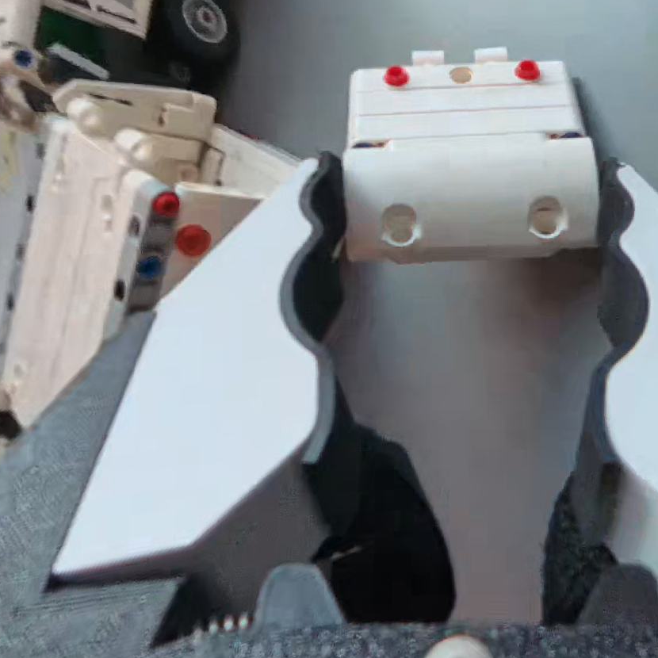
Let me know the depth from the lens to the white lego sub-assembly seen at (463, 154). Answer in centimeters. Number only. 13.1
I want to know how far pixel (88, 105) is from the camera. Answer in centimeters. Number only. 18.8
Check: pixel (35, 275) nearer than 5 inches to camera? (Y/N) N.
